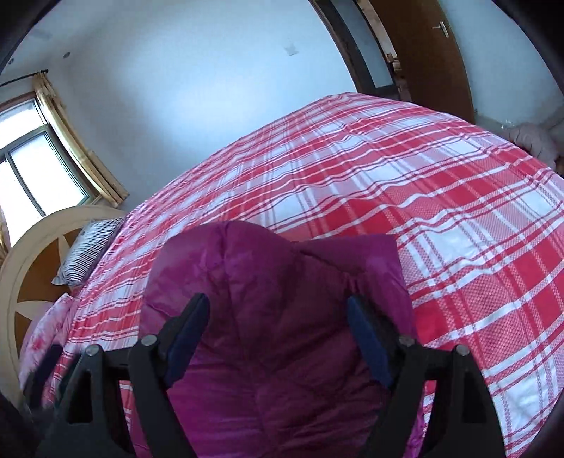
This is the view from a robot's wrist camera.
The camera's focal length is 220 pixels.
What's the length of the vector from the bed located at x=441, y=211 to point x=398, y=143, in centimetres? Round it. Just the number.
21

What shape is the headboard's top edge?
Curved, like an arch

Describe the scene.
A crumpled purple fabric item lies on a bed covered with a red and white striped sheet, with black gripper fingers in front of it. A curved headboard, pillows and a window with a curtain are on the left. A brown door stands in the background beside pale walls.

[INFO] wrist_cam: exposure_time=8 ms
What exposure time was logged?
The logged exposure time was 8 ms.

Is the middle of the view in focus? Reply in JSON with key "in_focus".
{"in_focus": true}

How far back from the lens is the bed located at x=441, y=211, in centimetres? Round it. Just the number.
19

